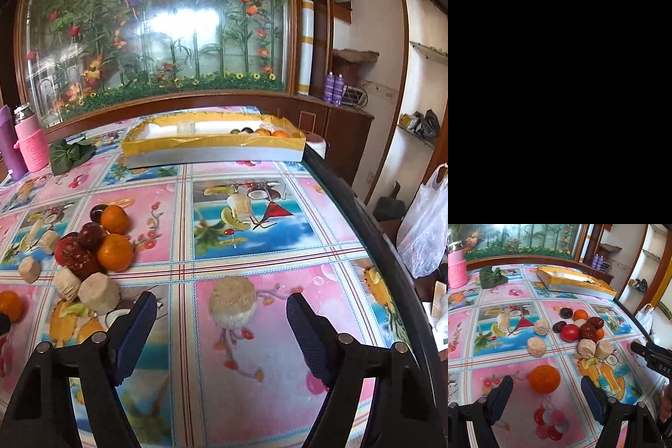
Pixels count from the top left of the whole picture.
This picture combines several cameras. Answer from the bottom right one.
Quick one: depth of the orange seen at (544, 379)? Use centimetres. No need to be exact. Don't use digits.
Eleven centimetres.
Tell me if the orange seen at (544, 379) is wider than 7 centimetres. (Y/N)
N.
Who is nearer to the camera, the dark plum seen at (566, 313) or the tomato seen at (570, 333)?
The tomato.
